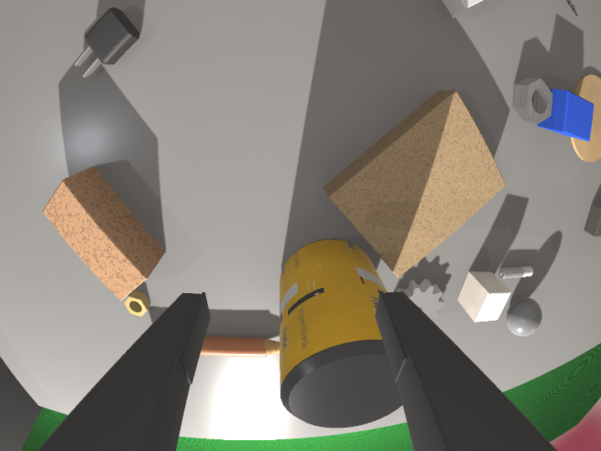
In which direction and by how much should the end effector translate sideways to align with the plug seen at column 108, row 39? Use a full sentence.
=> The left-right offset of the plug seen at column 108, row 39 with respect to the end effector is 11.6 centimetres left.
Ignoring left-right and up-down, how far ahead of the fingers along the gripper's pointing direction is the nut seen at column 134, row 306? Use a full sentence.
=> Looking down the gripper's axis, the fingertips are behind the nut seen at column 134, row 306 by 9.8 centimetres.
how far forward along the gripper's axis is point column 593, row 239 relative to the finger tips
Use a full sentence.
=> The remaining forward travel before the fingers are even with point column 593, row 239 is 12.1 centimetres.
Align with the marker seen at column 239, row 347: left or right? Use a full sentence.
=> The lateral correction needed for the marker seen at column 239, row 347 is to the left.
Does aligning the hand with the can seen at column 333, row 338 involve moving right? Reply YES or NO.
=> YES.
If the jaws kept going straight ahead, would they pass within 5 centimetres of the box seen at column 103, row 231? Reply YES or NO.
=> NO.
